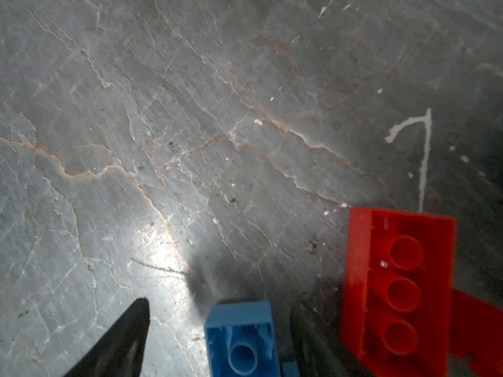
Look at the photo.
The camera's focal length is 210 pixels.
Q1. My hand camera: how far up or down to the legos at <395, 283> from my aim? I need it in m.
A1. Up: 0.013 m.

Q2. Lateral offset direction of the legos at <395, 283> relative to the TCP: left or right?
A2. Right.

